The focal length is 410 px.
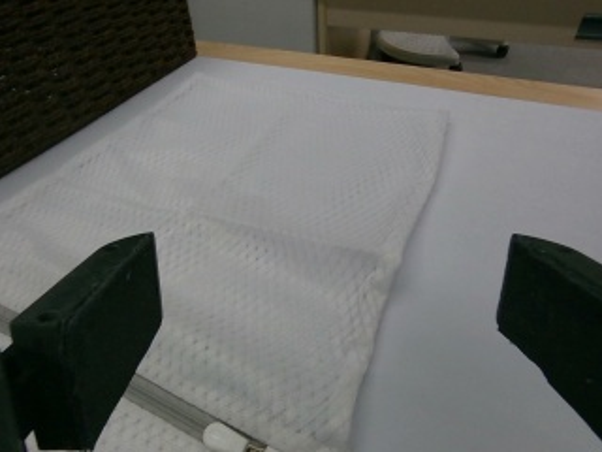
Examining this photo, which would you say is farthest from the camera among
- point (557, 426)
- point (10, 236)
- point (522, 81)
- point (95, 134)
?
point (522, 81)

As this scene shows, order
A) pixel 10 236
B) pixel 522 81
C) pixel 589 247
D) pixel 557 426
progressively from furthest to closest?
pixel 522 81, pixel 10 236, pixel 589 247, pixel 557 426

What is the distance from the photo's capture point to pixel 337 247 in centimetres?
24.8

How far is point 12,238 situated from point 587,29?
4.596 feet

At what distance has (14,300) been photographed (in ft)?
0.76

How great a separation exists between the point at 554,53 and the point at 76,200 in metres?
1.96

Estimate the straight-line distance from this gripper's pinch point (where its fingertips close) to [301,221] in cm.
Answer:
15.5

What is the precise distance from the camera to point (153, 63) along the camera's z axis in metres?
0.43

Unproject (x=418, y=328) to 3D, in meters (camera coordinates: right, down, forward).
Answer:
(0.059, 0.051, 0.205)

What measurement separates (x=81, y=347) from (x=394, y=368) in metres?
0.16

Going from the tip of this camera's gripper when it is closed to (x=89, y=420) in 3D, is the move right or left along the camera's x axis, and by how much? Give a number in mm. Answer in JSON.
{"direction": "left", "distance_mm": 41}

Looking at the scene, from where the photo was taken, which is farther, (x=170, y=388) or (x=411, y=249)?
(x=411, y=249)

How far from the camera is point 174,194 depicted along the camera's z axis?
295 mm

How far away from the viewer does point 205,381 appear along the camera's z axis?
0.19m

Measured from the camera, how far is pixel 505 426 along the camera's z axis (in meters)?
0.17

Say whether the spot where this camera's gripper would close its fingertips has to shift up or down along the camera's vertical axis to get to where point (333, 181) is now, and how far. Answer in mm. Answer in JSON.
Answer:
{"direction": "up", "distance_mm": 38}

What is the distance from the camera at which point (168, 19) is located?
0.43 metres

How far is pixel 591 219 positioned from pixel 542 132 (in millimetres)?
105

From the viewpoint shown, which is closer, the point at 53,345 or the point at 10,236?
the point at 53,345

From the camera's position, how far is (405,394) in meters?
0.18

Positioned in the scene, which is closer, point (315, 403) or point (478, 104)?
point (315, 403)

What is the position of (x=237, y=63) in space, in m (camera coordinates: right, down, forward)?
(-0.074, -0.190, 0.474)

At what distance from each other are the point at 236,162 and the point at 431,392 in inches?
8.50

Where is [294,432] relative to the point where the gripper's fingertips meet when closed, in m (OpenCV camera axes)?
(-0.009, 0.080, 0.059)

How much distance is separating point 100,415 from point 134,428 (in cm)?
12.6

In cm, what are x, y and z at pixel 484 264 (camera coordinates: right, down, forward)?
(10.4, 2.2, 23.3)

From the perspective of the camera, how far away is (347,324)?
0.685ft
